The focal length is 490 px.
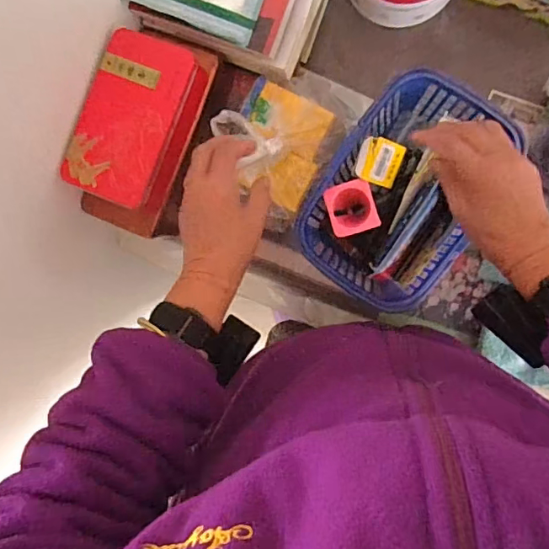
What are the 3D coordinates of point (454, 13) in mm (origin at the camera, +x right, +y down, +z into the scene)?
(209, -302, 571)

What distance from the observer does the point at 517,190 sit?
1.250 ft

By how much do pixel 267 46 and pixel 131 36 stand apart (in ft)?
0.447

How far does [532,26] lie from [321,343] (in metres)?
0.445

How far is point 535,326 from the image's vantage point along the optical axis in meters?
0.381

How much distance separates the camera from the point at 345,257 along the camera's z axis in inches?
23.48

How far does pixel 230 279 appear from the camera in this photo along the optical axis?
0.401 meters

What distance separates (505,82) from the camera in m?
0.588

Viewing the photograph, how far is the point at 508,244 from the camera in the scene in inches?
15.16

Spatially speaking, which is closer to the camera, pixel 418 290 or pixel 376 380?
pixel 376 380

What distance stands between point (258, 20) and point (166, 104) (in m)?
0.125

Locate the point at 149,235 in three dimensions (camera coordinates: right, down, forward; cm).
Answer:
(-14.1, -4.4, 55.7)

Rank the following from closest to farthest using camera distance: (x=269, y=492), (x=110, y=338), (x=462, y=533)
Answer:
(x=462, y=533), (x=269, y=492), (x=110, y=338)

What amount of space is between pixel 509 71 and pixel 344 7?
21.1cm

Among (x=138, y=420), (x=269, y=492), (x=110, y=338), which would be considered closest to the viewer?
(x=269, y=492)

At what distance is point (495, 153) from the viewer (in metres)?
0.387

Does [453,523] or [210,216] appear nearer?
[453,523]

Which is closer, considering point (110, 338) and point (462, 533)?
point (462, 533)

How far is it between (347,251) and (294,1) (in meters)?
0.273

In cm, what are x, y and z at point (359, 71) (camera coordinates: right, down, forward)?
(10.6, -25.2, 61.1)

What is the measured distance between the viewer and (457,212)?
1.353 ft

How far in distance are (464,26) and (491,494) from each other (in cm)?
55.7

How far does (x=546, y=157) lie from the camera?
21.63 inches
